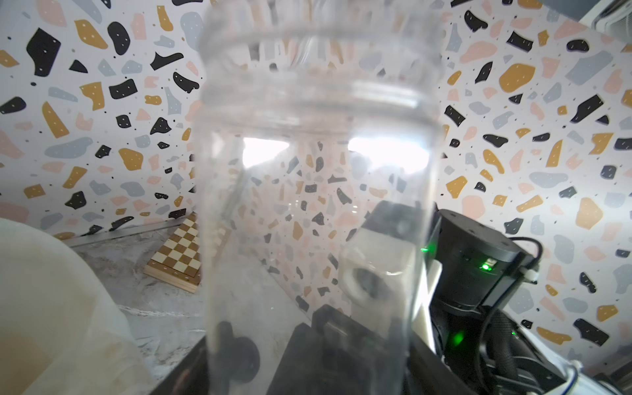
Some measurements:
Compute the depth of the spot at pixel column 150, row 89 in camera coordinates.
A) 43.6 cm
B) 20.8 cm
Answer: A)
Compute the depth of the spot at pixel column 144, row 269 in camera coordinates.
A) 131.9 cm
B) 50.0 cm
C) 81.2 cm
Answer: B)
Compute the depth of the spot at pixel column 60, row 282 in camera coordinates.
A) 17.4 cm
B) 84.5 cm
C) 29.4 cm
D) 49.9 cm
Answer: A)
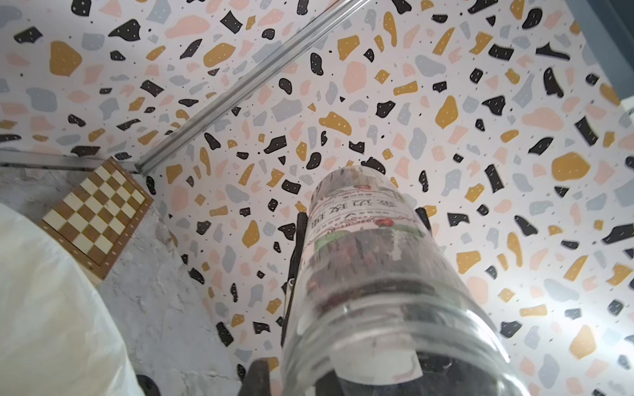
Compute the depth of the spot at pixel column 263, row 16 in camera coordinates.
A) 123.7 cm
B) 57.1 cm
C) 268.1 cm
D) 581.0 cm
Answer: B)
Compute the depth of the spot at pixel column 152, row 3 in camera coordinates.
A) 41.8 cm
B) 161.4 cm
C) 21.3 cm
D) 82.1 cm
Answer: A)
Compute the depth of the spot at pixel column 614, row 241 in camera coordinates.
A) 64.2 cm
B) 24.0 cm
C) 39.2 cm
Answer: A)
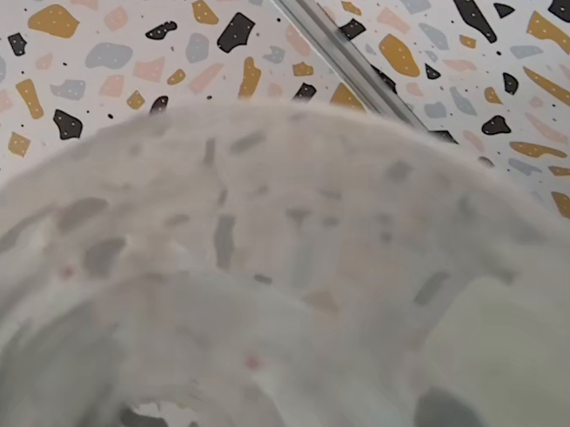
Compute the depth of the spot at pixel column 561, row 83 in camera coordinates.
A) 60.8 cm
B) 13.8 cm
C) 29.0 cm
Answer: A)
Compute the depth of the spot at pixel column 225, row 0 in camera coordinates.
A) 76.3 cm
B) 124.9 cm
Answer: A)
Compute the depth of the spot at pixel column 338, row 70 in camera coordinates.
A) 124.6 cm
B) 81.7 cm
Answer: B)
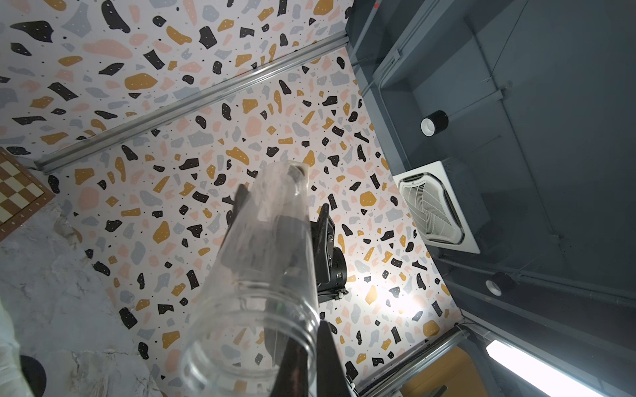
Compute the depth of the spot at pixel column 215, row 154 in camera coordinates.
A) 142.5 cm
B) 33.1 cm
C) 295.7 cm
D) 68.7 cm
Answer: D)
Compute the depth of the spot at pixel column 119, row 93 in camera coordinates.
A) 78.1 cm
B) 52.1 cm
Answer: B)
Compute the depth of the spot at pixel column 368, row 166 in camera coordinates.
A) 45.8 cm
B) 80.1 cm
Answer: B)
